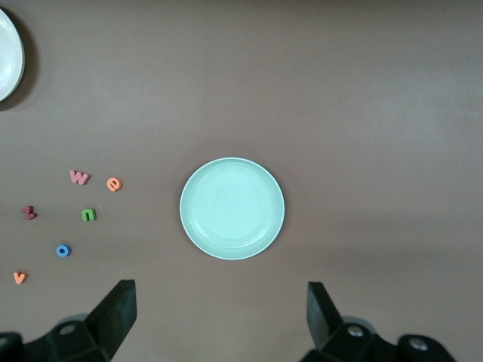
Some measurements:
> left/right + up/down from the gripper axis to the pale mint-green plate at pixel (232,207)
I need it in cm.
Left: 0.7 centimeters, then down: 3.7 centimeters
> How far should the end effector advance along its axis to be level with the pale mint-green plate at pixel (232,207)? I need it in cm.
40.7 centimeters
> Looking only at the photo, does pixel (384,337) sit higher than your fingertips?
No
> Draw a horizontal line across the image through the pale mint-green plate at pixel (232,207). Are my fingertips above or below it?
Below
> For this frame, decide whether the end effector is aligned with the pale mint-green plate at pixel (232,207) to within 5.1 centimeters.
Yes
